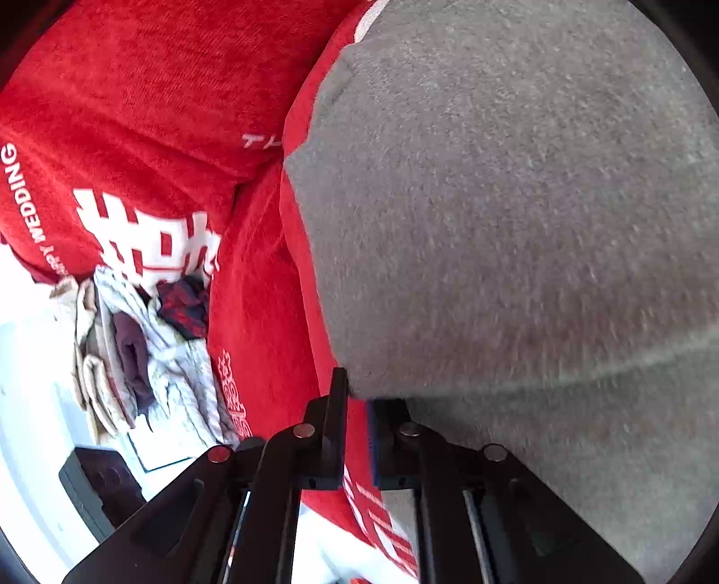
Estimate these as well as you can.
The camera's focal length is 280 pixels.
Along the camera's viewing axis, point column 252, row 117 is 9.0 inches out.
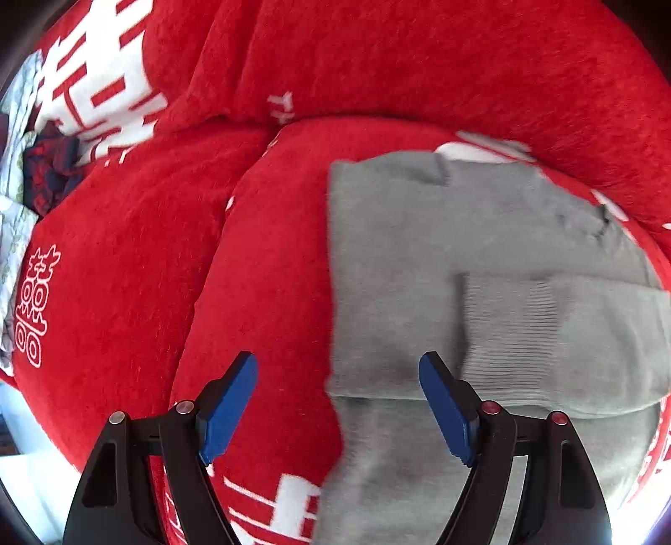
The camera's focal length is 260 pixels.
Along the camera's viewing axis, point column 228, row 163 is 9.1 inches out.
